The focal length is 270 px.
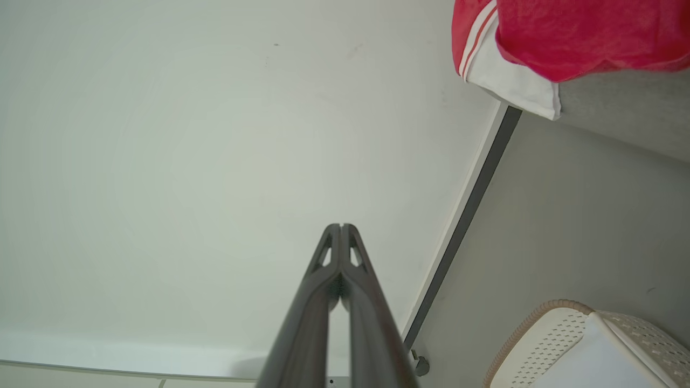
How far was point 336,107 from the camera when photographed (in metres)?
0.608

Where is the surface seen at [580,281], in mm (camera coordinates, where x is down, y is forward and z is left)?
(123, 468, -432)

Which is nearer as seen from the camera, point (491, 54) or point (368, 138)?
point (491, 54)

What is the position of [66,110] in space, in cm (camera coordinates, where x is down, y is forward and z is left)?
(-23.3, 55.8, 62.2)

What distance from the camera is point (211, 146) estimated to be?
63.3 cm

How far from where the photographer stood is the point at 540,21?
16.1cm

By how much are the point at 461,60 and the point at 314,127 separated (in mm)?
385

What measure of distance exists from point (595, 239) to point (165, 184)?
0.938 metres

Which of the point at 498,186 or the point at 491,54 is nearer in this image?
the point at 491,54

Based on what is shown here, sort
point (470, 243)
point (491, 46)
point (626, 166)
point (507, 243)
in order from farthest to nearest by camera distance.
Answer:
1. point (470, 243)
2. point (507, 243)
3. point (626, 166)
4. point (491, 46)

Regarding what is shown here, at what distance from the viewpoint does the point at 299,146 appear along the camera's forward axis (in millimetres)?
649

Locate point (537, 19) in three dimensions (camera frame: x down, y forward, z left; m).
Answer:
(-0.125, 0.162, -0.123)

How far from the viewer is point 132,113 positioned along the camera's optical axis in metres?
0.579

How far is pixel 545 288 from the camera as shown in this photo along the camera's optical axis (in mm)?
538

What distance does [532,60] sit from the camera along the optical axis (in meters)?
0.175

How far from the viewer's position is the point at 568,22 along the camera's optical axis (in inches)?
5.93

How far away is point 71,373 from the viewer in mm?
996

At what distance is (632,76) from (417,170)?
0.555 m

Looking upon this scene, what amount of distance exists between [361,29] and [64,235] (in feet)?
3.161

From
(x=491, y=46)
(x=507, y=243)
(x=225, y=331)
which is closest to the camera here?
(x=491, y=46)

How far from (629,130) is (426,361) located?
993mm

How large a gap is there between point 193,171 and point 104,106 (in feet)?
0.738
